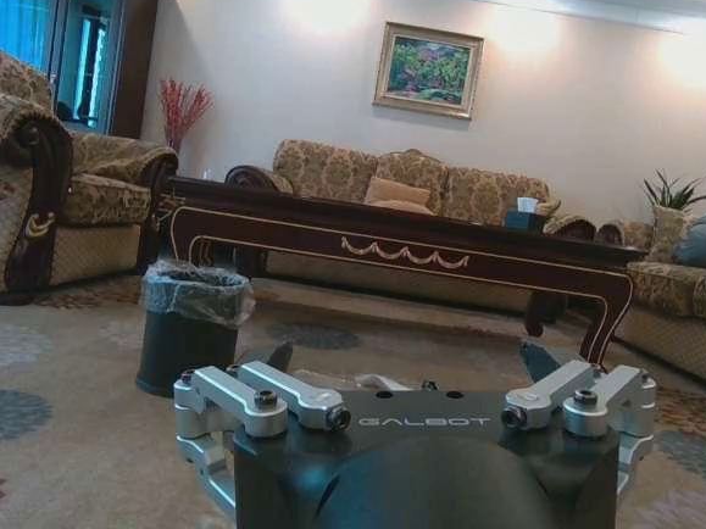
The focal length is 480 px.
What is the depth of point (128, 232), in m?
2.217
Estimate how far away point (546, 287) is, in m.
1.718
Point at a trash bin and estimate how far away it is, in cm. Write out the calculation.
Location: (196, 306)
Opposite edges: (145, 326), (236, 338)
Size in pixels = sqrt((236 - 145)**2 + (338 - 326)**2) = 92 px
Actual size ~ 20.5 cm
Distance = focal length * actual size / size in pixels = 480 * 20.5 / 92 = 107.0 cm
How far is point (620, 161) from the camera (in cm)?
382.3
